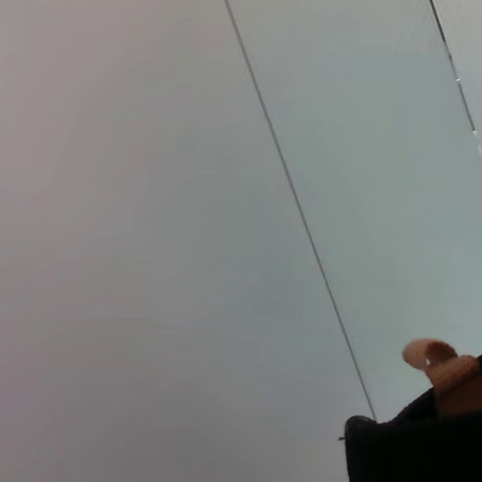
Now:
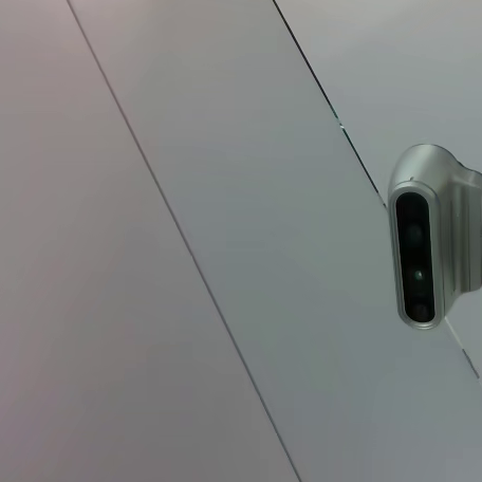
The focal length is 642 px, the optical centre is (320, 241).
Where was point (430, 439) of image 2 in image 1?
[447, 258]
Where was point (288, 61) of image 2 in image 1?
out of view
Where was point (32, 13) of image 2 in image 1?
out of view
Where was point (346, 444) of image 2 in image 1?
[367, 247]
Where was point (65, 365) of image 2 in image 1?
[108, 120]
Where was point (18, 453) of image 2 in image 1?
[62, 193]
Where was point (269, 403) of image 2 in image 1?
[299, 196]
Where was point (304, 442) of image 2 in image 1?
[329, 237]
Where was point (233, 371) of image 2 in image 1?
[267, 160]
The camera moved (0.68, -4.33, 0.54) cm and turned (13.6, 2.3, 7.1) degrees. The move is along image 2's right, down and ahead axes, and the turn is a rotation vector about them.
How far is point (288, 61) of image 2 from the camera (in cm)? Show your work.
Match in image 1: out of view, so can't triangulate
Depth by eye ≈ 89.7 cm
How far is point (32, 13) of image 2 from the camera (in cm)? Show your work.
Match in image 1: out of view, so can't triangulate
Depth by eye ≈ 58.8 cm
